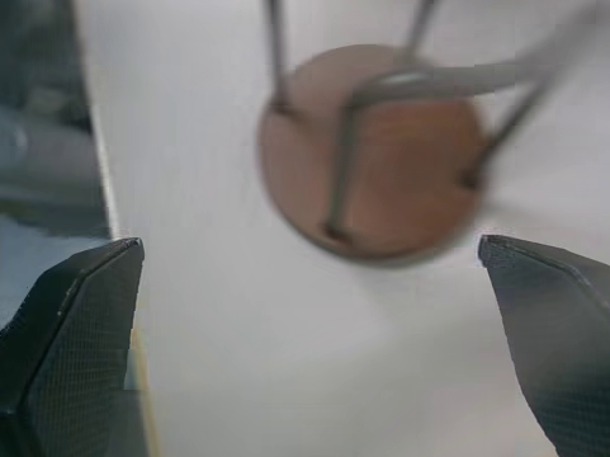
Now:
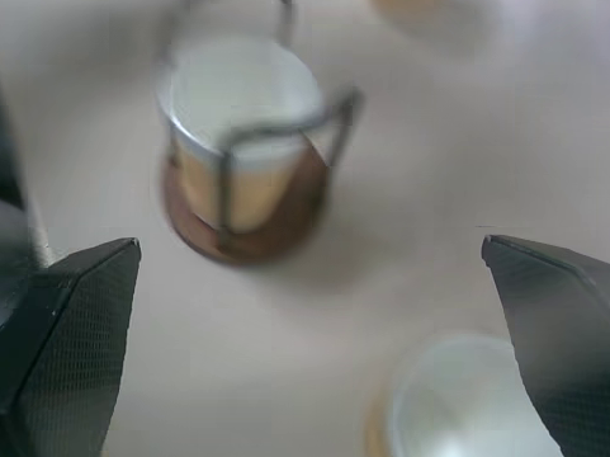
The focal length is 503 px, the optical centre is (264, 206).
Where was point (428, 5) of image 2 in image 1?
out of view
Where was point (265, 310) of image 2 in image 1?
[387, 325]
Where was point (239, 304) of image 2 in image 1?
[351, 312]
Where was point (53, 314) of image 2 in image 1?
on the gripper
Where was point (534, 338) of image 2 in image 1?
on the gripper
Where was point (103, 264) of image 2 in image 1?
on the gripper
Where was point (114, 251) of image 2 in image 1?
on the gripper
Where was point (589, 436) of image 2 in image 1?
on the gripper
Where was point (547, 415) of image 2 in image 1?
on the gripper
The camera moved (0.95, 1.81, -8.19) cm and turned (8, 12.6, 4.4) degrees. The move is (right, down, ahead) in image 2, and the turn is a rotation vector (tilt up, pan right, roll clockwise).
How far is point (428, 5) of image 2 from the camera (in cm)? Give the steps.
In image 1: out of view, so can't triangulate
Depth by eye ~ 40.2 cm
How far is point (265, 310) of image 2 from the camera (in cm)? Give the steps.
In image 1: (387, 325)
Lens distortion: small
Without the rotation = (387, 325) rotated by (-8, -12.6, -4.4) degrees = (288, 391)
Parallax in y = 391 - 310 = 81 px
Pixels from centre = 391 - 206 = 185 px
Depth = (focal length * move down - pixels from centre * move ahead) / parallax = (503 * 1.81 - 185 * (-8.19)) / 81 = (910.43 - (-1515.15)) / 81 = 2425.58 / 81 = 29.9 cm
